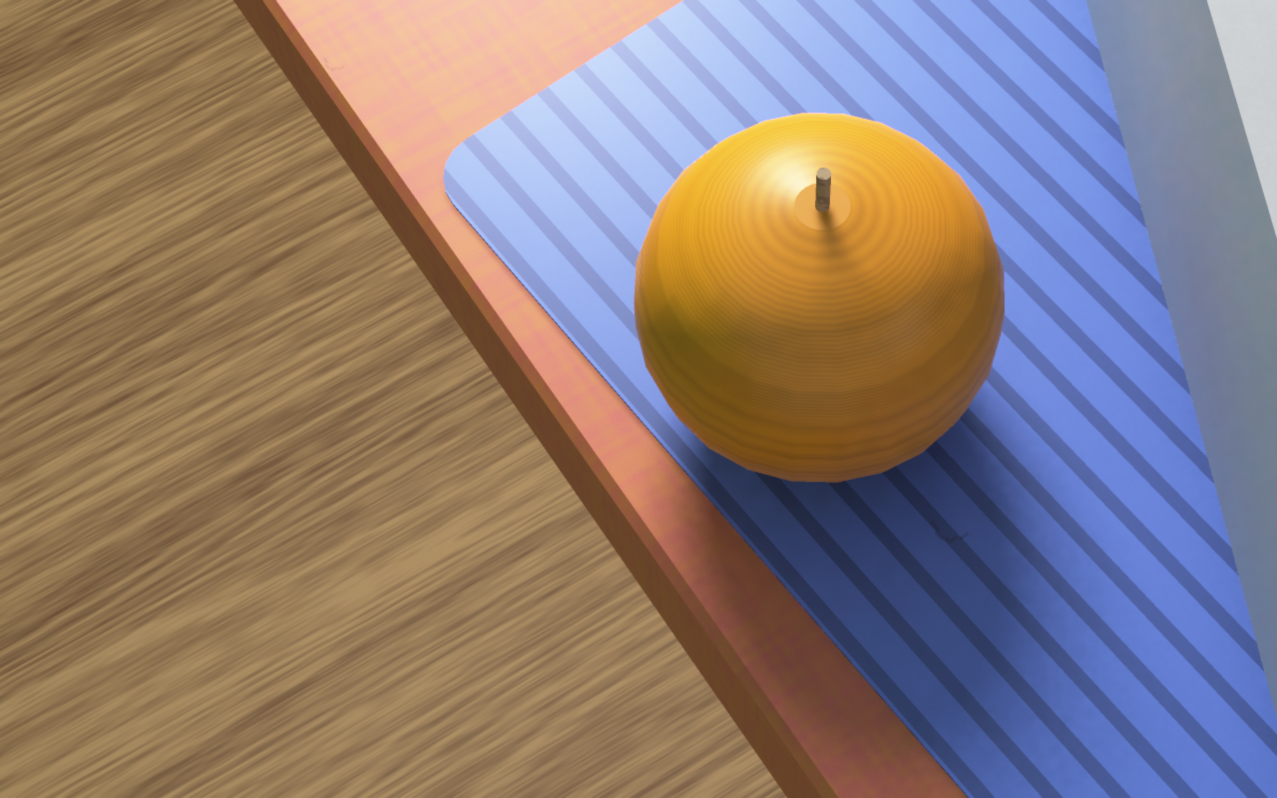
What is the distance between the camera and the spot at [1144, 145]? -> About 49.8cm
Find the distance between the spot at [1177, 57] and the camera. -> About 46.4cm
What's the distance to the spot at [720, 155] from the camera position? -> About 45.4cm
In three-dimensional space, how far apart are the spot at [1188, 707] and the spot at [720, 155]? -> About 12.9cm
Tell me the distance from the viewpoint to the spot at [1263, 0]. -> About 43.9cm
